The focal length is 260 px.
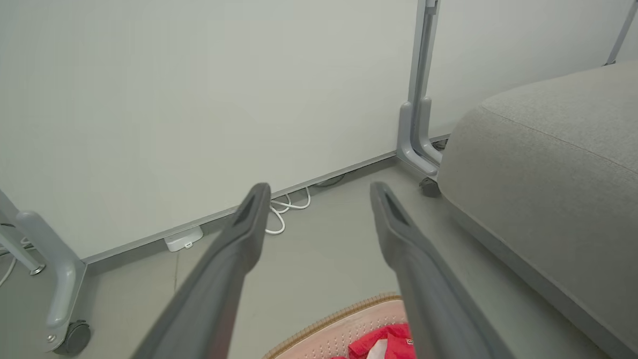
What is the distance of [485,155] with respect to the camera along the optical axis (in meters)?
0.481

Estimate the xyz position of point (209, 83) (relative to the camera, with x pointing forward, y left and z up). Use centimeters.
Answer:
(53.5, 22.3, 19.7)

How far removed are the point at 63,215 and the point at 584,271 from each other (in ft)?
3.153

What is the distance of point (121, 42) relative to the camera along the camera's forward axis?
1.455 feet

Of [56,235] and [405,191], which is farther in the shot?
[405,191]

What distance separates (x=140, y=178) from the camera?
0.582m

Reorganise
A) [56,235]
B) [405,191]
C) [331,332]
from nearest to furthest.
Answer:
[331,332] → [56,235] → [405,191]

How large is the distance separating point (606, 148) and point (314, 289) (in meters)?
0.565

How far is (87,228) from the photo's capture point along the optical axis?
59.3cm

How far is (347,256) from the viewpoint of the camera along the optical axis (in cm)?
65.1

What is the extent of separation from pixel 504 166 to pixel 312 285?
0.459 m

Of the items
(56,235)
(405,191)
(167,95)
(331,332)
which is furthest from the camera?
(405,191)

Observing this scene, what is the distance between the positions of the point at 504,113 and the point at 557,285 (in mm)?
307

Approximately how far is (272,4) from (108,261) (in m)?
0.776

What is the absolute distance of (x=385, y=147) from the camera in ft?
2.753

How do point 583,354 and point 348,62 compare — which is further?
point 348,62

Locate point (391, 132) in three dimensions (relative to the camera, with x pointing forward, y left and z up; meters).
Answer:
(0.817, -0.229, 0.150)

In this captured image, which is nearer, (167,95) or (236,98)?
(167,95)

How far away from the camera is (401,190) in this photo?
0.823m

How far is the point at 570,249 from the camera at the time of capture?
0.374 meters

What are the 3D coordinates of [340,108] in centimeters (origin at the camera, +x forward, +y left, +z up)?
(69.4, -5.9, 19.1)

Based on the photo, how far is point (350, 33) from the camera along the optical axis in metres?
0.596
